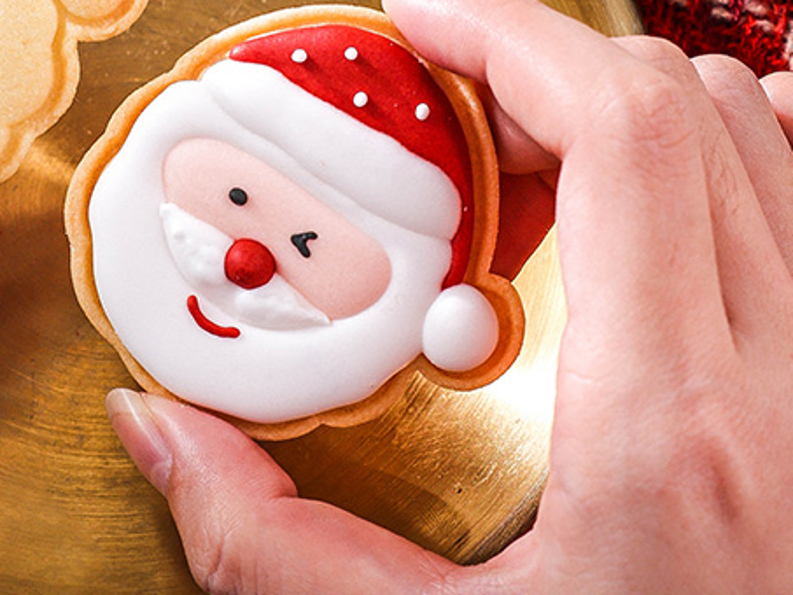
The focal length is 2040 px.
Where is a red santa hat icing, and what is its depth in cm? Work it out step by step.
Position in the image: (370, 149)
Edges: (279, 34), (496, 345)
Size in pixels = √((496 - 279)² + (345 - 34)²) = 379 px
Real size ≈ 5.5 cm
Depth = focal length · real size / size in pixels = 2040 · 5.5 / 379 = 29.6 cm
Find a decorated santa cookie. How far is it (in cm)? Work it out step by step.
Position in the image: (296, 224)
Edges: (65, 217), (492, 231)
Size in pixels = √((492 - 65)² + (231 - 217)²) = 427 px
Real size ≈ 6.2 cm
Depth = focal length · real size / size in pixels = 2040 · 6.2 / 427 = 29.6 cm
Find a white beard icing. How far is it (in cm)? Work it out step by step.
Position in the image: (254, 350)
Edges: (93, 189), (401, 368)
Size in pixels = √((401 - 93)² + (368 - 189)²) = 356 px
Real size ≈ 5.3 cm
Depth = focal length · real size / size in pixels = 2040 · 5.3 / 356 = 30.4 cm
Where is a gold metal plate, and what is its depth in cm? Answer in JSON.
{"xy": [6, 378], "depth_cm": 33.4}
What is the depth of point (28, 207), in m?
0.336
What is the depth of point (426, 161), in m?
0.293
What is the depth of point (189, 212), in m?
0.299
